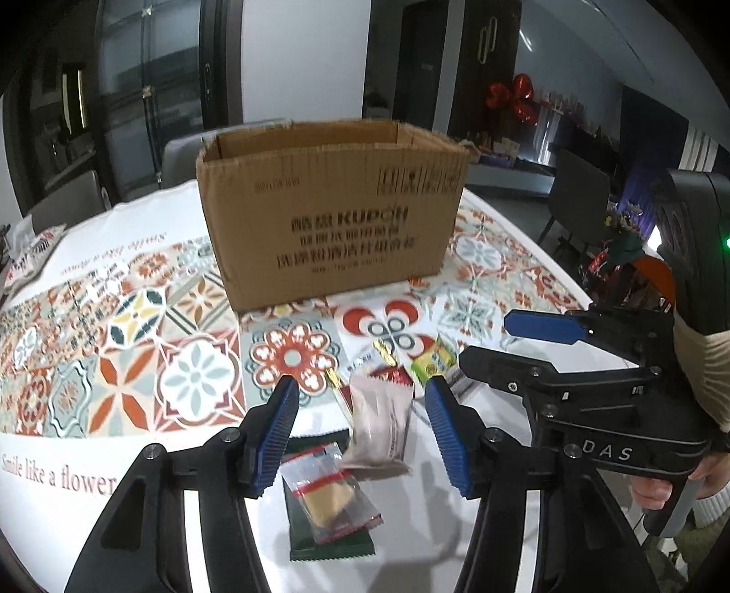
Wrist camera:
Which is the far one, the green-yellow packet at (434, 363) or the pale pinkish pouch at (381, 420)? green-yellow packet
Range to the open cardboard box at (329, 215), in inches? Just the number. 8.5
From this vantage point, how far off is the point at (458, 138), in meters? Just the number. 2.108
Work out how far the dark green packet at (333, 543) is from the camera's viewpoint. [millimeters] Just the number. 130
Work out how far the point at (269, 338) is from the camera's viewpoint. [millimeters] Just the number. 249
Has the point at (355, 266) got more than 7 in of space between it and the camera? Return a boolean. True
